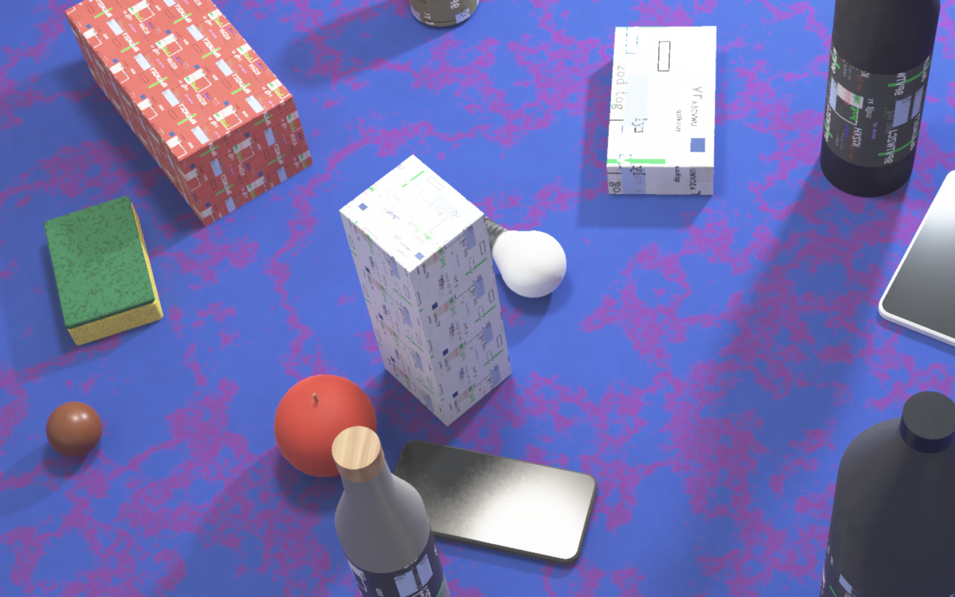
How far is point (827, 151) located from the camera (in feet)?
4.451

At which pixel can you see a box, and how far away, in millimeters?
(429, 287), 1147 millimeters

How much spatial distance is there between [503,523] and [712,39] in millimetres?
474

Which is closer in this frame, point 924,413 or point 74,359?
point 924,413

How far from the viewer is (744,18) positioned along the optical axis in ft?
4.896

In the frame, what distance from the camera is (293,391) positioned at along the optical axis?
4.085ft

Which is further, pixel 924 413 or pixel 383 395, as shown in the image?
pixel 383 395

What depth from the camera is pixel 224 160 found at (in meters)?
1.382

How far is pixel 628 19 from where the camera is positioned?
1.506 meters

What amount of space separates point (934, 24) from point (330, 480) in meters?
0.563

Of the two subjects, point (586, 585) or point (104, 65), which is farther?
point (104, 65)

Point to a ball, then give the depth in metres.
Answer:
[74,429], 1.278 metres

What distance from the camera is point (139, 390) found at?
133.8 cm

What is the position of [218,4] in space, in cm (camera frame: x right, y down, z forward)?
(-24.4, -27.7, 157.4)

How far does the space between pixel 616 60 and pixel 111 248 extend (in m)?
0.454

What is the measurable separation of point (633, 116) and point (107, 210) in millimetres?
448

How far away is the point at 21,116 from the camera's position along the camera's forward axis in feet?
4.988

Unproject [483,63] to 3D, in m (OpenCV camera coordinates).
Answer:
(0.005, -0.210, 1.495)

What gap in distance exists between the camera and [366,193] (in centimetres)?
115.8
